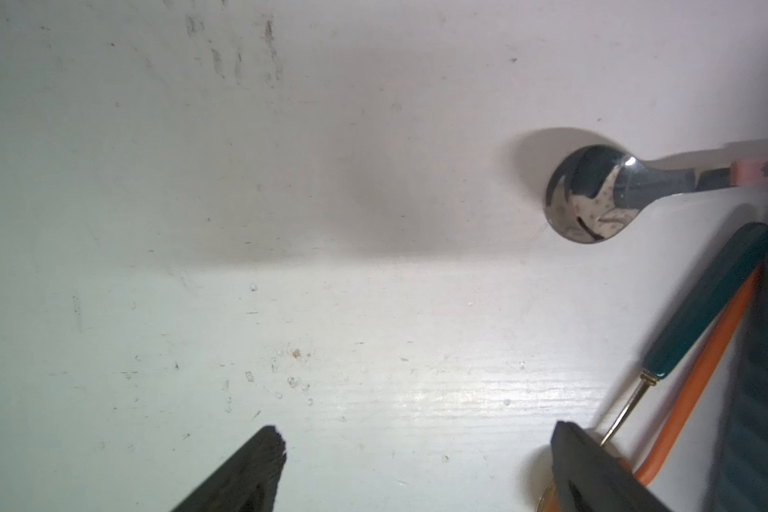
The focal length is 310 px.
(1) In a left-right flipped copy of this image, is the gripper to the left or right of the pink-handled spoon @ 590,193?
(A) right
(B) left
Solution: (A) right
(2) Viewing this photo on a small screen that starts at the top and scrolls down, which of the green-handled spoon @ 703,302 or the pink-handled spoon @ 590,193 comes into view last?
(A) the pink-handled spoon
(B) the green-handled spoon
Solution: (B) the green-handled spoon
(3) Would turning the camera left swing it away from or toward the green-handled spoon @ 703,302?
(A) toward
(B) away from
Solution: (B) away from
